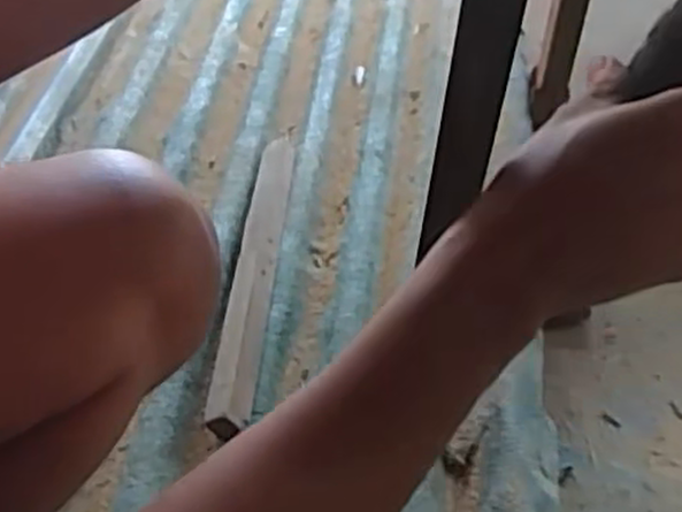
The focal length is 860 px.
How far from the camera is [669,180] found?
35.4cm

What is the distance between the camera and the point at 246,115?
1.184 meters

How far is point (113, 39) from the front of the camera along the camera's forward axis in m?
1.233

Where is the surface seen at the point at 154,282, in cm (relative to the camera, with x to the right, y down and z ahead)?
(-9.9, 1.4, 45.6)

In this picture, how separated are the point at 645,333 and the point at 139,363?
0.915 meters

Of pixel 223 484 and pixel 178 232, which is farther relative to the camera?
pixel 178 232

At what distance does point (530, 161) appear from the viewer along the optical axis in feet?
1.214

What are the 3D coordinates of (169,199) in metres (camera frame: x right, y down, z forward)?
(-0.092, -0.030, 0.465)

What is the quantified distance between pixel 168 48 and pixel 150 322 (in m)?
0.898

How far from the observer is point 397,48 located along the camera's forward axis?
135.4cm

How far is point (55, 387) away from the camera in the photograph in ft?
1.441

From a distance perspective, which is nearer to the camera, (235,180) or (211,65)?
(235,180)

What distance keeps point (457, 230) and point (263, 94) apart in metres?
0.896

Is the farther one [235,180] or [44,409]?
[235,180]

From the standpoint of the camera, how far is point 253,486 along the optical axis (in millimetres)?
341

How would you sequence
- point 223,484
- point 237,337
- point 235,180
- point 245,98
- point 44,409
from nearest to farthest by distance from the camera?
1. point 223,484
2. point 44,409
3. point 237,337
4. point 235,180
5. point 245,98

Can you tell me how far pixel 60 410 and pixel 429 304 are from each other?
8.47 inches

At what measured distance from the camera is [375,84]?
1271mm

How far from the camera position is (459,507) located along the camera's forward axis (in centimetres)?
80.4

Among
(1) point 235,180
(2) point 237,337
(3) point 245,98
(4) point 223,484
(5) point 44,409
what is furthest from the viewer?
(3) point 245,98

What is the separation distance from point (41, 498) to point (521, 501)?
44.9 centimetres

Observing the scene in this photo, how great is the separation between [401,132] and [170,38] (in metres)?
0.380

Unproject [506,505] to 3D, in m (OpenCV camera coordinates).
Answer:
(0.149, 0.224, 0.774)
